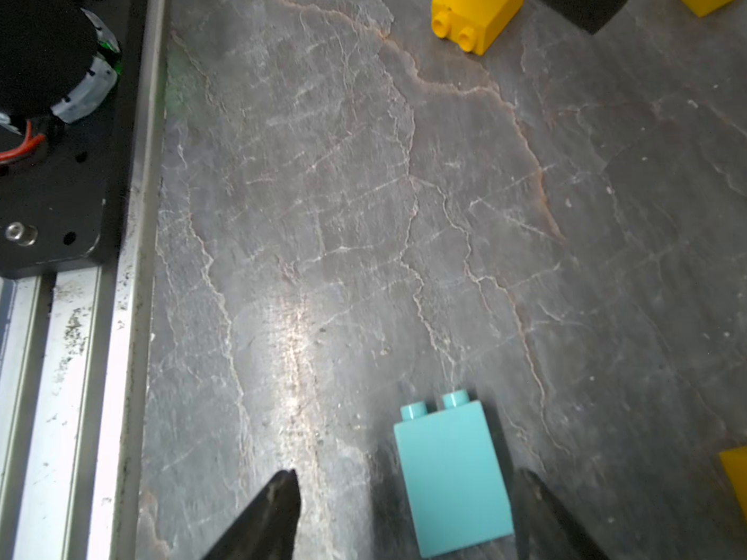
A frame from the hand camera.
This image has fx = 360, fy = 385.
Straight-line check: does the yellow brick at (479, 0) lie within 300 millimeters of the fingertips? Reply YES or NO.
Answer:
YES
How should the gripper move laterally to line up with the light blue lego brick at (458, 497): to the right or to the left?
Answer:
right
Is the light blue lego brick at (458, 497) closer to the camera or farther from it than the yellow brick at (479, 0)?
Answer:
closer
